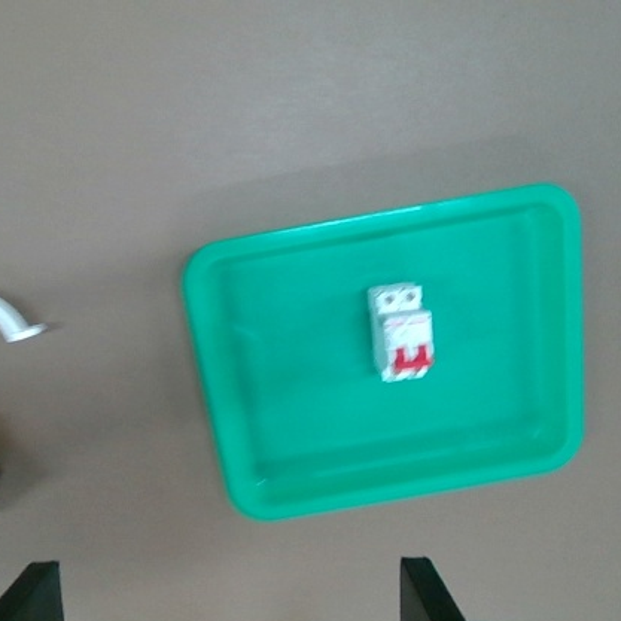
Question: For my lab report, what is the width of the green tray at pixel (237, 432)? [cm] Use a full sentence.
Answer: The width of the green tray at pixel (237, 432) is 33.1 cm.

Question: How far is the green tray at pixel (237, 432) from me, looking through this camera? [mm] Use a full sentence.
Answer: The green tray at pixel (237, 432) has a depth from the camera of 524 mm.

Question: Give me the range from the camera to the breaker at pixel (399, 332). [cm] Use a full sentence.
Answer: Measured from the camera, the breaker at pixel (399, 332) is 45.3 cm away.

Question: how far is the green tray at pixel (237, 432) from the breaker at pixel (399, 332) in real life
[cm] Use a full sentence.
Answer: As the crow flies, the breaker at pixel (399, 332) to the green tray at pixel (237, 432) is 17.3 cm.

